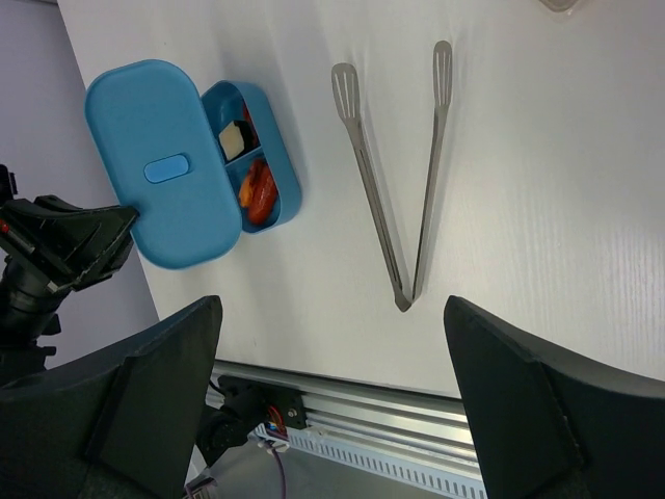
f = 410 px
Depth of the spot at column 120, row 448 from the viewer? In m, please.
The depth is 0.080 m.
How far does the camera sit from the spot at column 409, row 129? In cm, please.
Somewhere near 41.4 cm.
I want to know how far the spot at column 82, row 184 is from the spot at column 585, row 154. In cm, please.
Somewhere around 82.0 cm.
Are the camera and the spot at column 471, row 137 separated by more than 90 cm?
no
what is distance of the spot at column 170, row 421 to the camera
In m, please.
I'd estimate 0.104 m.
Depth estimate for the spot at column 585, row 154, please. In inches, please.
It's 13.1 in away.
